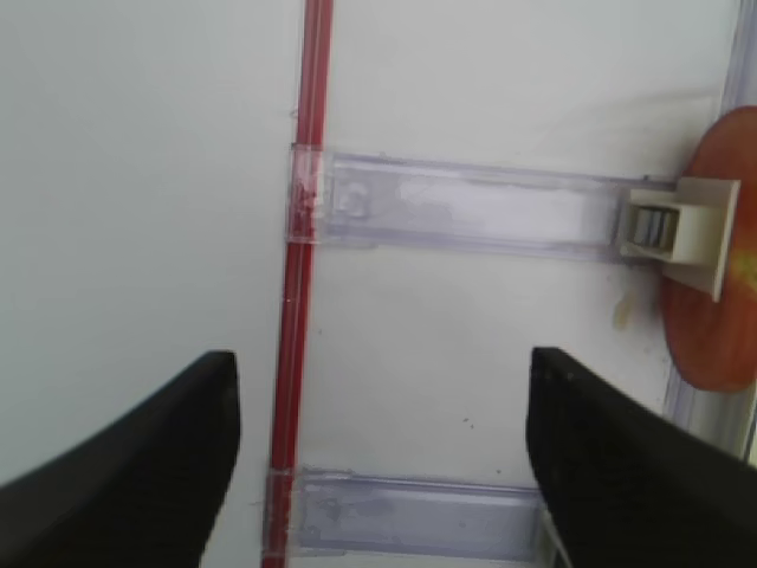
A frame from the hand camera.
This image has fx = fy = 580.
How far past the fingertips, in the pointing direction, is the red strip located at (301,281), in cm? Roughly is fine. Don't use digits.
twelve centimetres

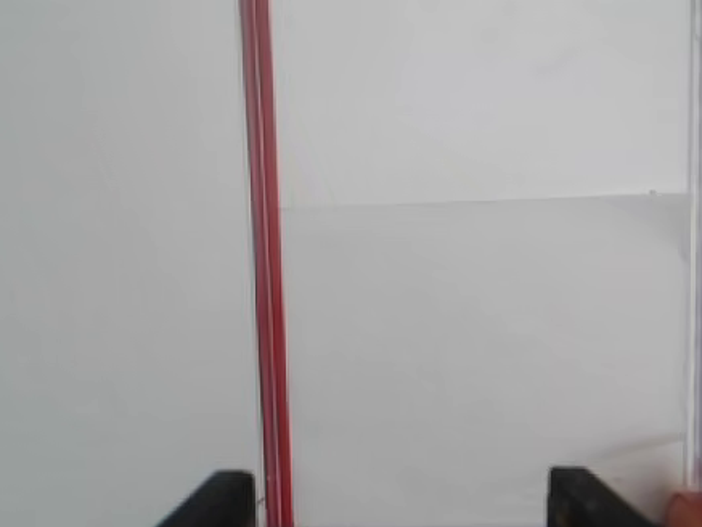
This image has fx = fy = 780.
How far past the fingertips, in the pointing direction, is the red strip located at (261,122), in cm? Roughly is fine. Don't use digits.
twenty centimetres

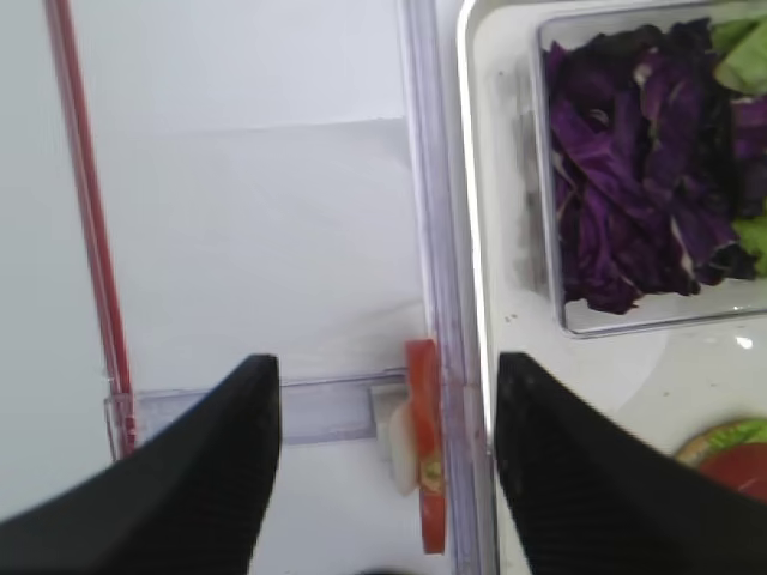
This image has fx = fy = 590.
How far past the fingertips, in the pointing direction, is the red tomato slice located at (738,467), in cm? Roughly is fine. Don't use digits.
thirteen centimetres

